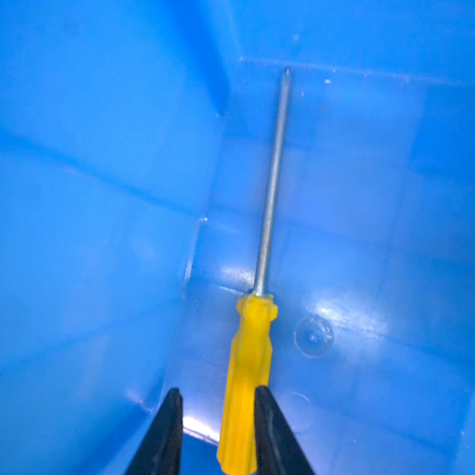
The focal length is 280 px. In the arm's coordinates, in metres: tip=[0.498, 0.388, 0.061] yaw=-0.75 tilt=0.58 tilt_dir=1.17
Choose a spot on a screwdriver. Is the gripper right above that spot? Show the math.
Screwdriver: pixel (250, 349)
Going straight down, the gripper lands at: (219, 366)
Offset right in the picture ≈ 0.015 m
Offset up in the picture ≈ 0.013 m
Picture right, in the arm's axes = (cos(yaw), sin(yaw)) = (cos(-0.75), sin(-0.75)) = (0.732, -0.682)
Picture up, in the arm's axes = (-sin(yaw), cos(yaw)) = (0.682, 0.732)
Move = offset right × picture right + offset up × picture up = 0.015 × (0.732, -0.682) + 0.013 × (0.682, 0.732) = (0.020, -0.001) m
New position = tip + move = (0.498, 0.388) + (0.020, -0.001) = (0.518, 0.387) m
Length of the move = √(0.020² + (-0.001)²) = 0.02002 m
Lined up (within 0.02 m)? 0.02002 ≥ 0.02, so no
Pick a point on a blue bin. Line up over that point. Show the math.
Blue bin: pixel (13, 151)
Going straight down, the gripper lands at: (219, 366)
Offset right in the picture ≈ -0.021 m
Offset up in the picture ≈ 0.061 m
Picture right, in the arm's axes = (cos(yaw), sin(yaw)) = (cos(-0.75), sin(-0.75)) = (0.732, -0.682)
Picture up, in the arm's axes = (-sin(yaw), cos(yaw)) = (0.682, 0.732)
Move = offset right × picture right + offset up × picture up = -0.021 × (0.732, -0.682) + 0.061 × (0.682, 0.732) = (0.026, 0.059) m
New position = tip + move = (0.498, 0.388) + (0.026, 0.059) = (0.524, 0.447) m
Length of the move = √(0.026² + 0.059²) = 0.064 m
Lined up already (within 0.02 m)? 0.064 ≥ 0.02, so no
